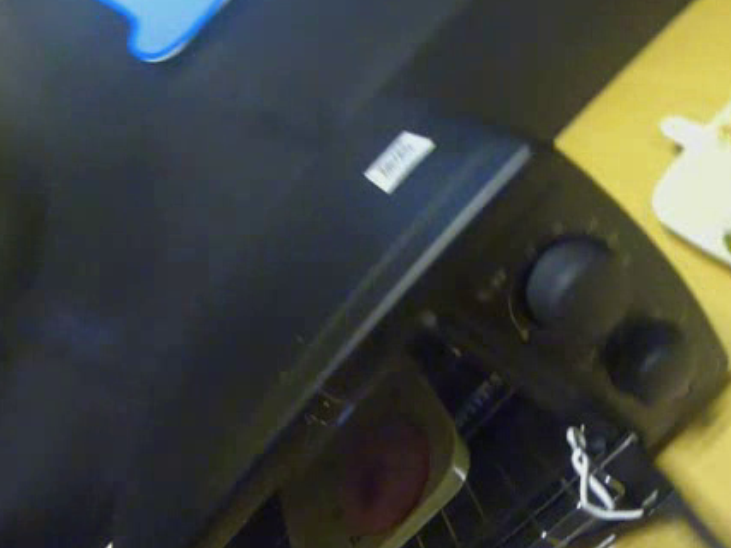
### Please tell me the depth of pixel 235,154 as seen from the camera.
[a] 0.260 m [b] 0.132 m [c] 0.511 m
[c] 0.511 m

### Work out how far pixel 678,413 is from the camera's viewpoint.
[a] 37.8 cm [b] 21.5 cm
[b] 21.5 cm

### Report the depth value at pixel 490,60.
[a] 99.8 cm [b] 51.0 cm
[b] 51.0 cm

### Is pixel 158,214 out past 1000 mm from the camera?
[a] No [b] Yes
[a] No

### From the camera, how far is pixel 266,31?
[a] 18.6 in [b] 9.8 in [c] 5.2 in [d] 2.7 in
[a] 18.6 in

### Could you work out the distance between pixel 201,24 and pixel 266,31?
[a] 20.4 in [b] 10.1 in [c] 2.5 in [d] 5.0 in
[c] 2.5 in

